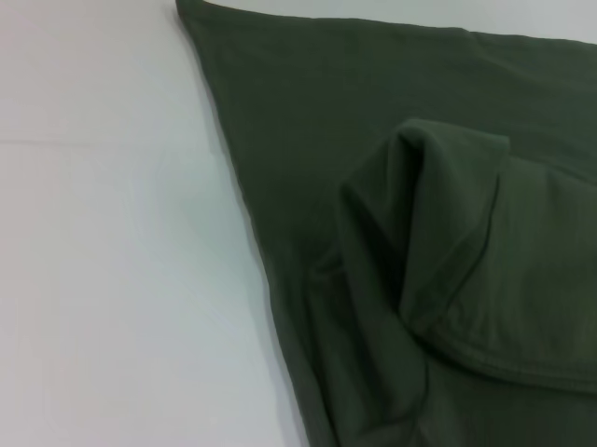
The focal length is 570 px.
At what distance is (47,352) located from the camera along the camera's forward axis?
204mm

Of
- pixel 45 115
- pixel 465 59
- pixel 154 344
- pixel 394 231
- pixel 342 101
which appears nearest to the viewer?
pixel 154 344

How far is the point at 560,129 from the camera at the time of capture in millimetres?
403

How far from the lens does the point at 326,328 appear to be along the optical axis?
230mm

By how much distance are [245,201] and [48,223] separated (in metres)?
0.089

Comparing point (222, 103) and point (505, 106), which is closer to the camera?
point (222, 103)

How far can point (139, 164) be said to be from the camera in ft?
0.927

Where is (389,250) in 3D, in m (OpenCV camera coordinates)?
(0.043, 0.010, 0.254)

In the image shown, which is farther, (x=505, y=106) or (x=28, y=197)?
(x=505, y=106)

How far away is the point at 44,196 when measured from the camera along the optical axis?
254 mm

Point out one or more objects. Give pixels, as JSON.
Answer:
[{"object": "shirt", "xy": [420, 234]}]

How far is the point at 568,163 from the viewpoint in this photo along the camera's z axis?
1.228 ft

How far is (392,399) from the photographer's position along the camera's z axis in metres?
0.214

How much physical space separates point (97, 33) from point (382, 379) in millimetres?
272

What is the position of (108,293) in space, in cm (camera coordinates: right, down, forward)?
(-7.3, 2.7, 22.7)

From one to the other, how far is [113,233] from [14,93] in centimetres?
10.9

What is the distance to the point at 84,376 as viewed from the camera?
20.1 cm
